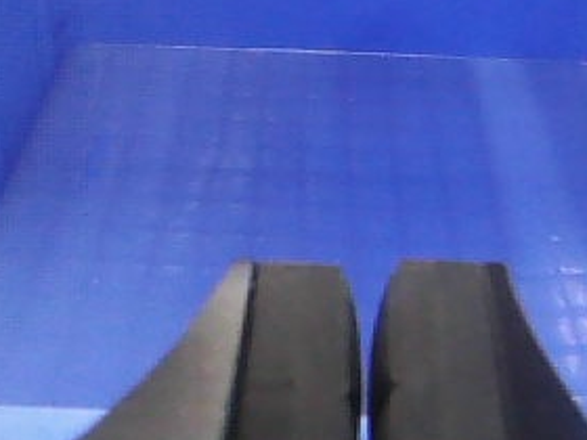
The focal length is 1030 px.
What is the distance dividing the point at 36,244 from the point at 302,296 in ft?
1.047

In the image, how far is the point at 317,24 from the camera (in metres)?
0.534

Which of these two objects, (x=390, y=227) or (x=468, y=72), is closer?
(x=390, y=227)

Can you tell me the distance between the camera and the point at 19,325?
375mm

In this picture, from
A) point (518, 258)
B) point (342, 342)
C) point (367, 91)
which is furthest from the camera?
point (367, 91)

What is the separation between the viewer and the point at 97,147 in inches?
18.40

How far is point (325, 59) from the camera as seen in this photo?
0.537 meters

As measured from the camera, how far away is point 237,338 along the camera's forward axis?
101 millimetres

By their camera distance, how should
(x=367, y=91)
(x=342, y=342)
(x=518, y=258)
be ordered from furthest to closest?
(x=367, y=91) > (x=518, y=258) > (x=342, y=342)

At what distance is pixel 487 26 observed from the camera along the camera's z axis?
1.749ft

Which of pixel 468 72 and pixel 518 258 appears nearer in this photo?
pixel 518 258

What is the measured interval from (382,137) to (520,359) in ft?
1.287

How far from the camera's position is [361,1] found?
1.727ft

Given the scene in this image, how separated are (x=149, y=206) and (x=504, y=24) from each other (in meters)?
0.218

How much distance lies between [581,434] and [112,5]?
471mm

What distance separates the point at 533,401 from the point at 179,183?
36.6cm

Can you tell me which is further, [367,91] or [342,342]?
[367,91]

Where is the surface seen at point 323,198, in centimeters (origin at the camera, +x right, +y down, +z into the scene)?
(1.3, -1.0, 44.6)

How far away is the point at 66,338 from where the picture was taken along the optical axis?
371 millimetres

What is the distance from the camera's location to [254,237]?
42.3 centimetres

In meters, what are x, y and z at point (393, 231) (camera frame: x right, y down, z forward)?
(0.042, 0.005, 0.430)

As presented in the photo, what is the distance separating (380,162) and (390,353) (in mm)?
374

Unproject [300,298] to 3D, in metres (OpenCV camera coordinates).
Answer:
(0.001, 0.008, 0.108)
